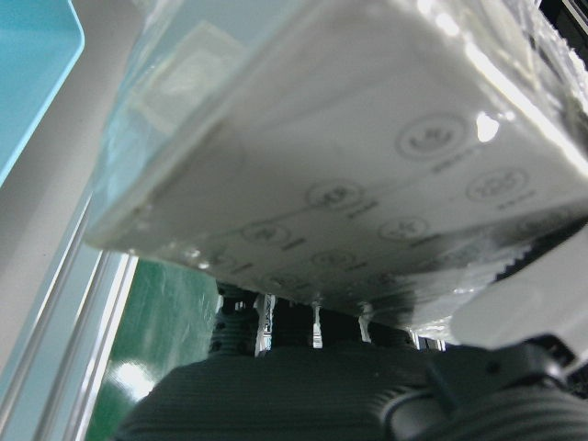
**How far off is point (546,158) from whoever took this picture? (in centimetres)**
~6.8 cm

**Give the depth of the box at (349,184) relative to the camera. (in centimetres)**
~7.2 cm

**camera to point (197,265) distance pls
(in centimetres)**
~9.5 cm

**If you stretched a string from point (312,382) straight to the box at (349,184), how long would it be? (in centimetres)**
~4.0 cm

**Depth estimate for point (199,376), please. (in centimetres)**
~8.5 cm

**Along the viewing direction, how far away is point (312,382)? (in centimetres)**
~8.3 cm

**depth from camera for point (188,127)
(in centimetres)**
~6.6 cm

